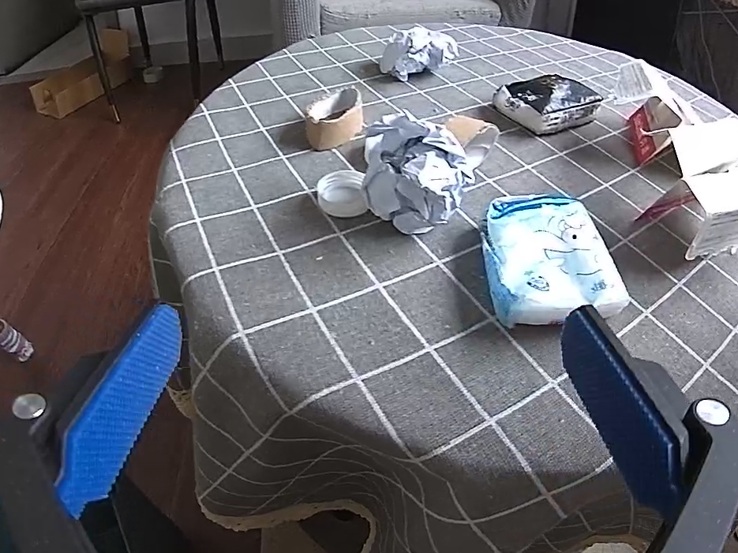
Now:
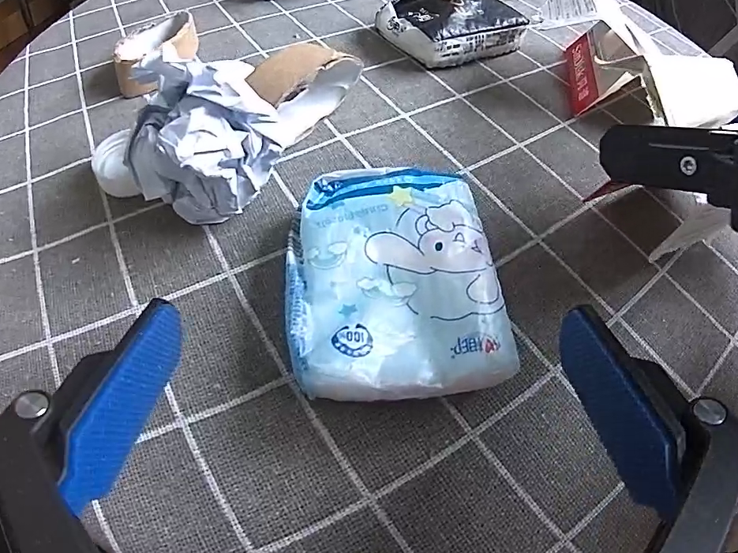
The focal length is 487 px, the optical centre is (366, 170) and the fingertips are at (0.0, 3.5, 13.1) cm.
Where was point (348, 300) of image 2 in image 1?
[527, 268]
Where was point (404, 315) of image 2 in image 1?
[561, 274]
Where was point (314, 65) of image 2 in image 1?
[474, 130]
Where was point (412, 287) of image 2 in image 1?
[562, 260]
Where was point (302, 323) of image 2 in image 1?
[503, 280]
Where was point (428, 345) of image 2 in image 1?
[577, 288]
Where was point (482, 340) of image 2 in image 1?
[608, 283]
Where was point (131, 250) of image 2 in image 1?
[361, 251]
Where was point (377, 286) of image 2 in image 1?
[542, 260]
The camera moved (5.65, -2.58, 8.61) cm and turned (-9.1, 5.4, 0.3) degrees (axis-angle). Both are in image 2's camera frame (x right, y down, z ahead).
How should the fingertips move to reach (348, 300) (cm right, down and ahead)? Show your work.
Match in image 1: (527, 268)
Lens distortion: too large to triangulate
Estimated depth ≈ 12.6 cm
Right of the camera = (x − centre x) × depth / focal length = (348 − 366) × 12.6 / 487 = -0.5 cm
Down from the camera = (y − centre y) × depth / focal length = (300 − 170) × 12.6 / 487 = 3.4 cm
Offset = (right, down, depth) − fingertips = (-0.5, 3.4, 12.6) − (0.0, 3.5, 13.1) = (-0.5, -0.1, -0.5) cm
Between the fingers? yes
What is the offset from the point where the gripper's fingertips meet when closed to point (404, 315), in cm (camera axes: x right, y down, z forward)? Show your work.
Match in image 1: (561, 274)
Lens distortion: large, but it mostly cancels out here
With the camera's turn undone = (561, 274) rotated by (9.1, -5.4, -0.3) degrees = (506, 192)
Disparity in y = 192 − 315 = -123 px
Pixels from centre = 192 − 170 = 22 px
Depth = (focal length × move down − pixels from centre × move ahead) / disparity = (487 × (-2.58) − 22 × 8.61) / (-123) = (-1256.46 − 189.42) / (-123) = -1445.88 / (-123) = 11.8 cm
Right of the camera ≈ 0.9 cm
Down from the camera ≈ 3.7 cm
Offset = (right, down, depth) − fingertips = (0.9, 3.7, 11.8) − (0.0, 3.5, 13.1) = (0.9, 0.2, -1.3) cm
Between the fingers? yes
